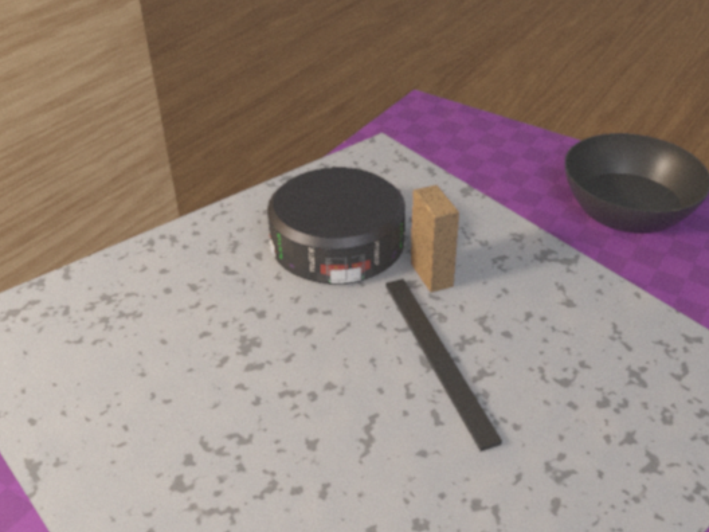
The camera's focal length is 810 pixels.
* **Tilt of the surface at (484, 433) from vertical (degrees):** 90
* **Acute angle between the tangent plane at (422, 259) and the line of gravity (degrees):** 0
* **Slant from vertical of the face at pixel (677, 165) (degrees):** 25
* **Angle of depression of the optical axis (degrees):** 39
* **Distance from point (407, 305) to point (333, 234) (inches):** 2
